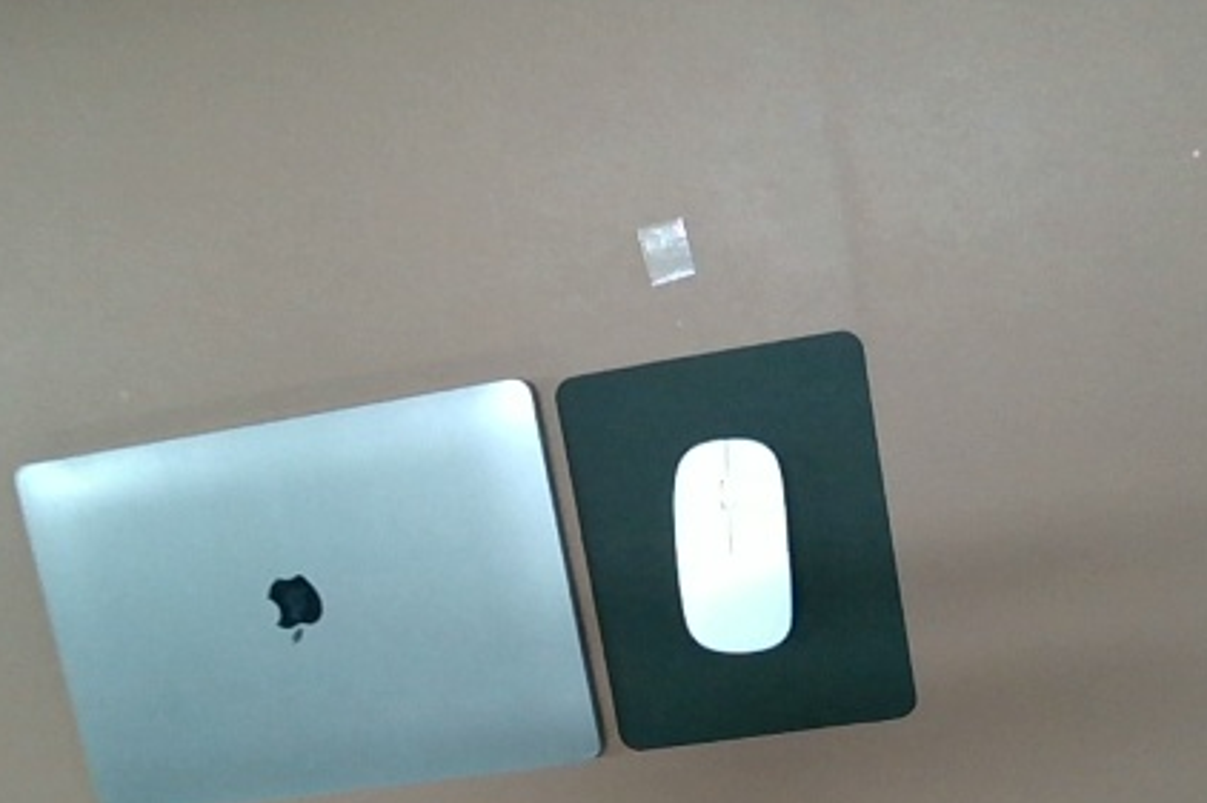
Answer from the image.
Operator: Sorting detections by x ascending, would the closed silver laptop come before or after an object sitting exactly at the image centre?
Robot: Before.
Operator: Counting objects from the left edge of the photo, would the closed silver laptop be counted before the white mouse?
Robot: Yes.
